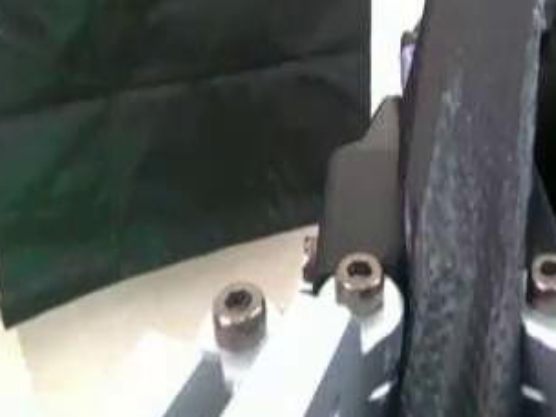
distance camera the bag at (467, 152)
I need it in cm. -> 9.1 cm.
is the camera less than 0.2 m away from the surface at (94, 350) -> No.
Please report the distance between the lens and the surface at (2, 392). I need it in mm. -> 540 mm.
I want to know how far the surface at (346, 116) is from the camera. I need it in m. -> 0.525 m.
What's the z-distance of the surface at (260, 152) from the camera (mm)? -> 507 mm.
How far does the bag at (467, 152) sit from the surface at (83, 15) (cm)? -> 37.9 cm.
